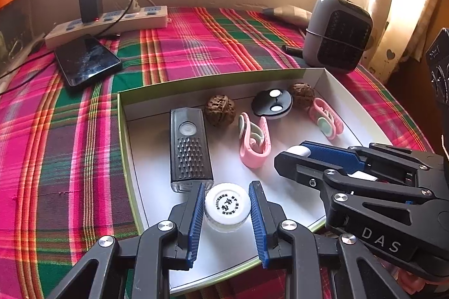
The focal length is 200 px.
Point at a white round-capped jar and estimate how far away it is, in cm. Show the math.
Position in the image: (226, 205)
Endpoints: (226, 182), (229, 231)
Size in the image = √((229 − 226)² + (231 − 182)²) = 49 px
Actual size ≈ 2.8 cm
Distance from the camera = focal length × actual size / size in the image = 200 × 2.8 / 49 = 11.4 cm
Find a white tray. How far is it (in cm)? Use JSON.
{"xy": [339, 85], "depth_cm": 21.4}
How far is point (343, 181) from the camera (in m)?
0.093
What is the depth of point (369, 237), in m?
0.062
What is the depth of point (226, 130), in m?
0.180
